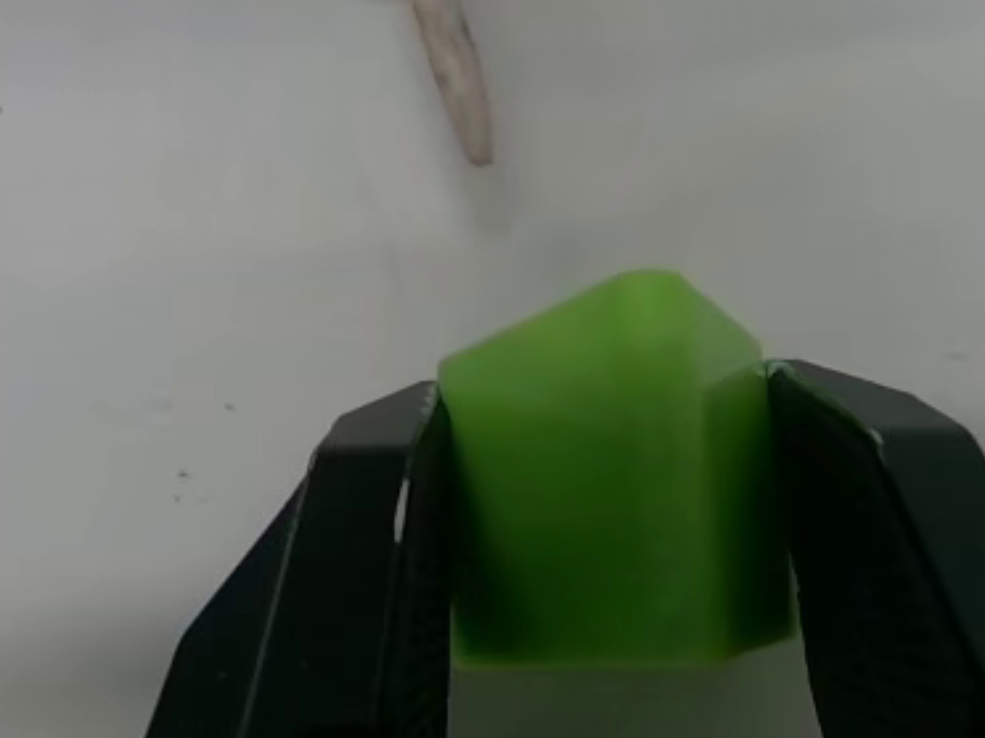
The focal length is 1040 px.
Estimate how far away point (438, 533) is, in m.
0.083
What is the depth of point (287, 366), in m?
0.103
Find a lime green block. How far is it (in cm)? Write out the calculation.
Pixel: (620, 543)
Edges: (603, 284), (626, 664)
Size in pixels = sqrt((626 - 603)^2 + (664 - 284)^2) = 381 px
Real size: about 2.9 cm
Depth = focal length * real size / size in pixels = 1040 * 2.9 / 381 = 7.9 cm
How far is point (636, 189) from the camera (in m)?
0.109
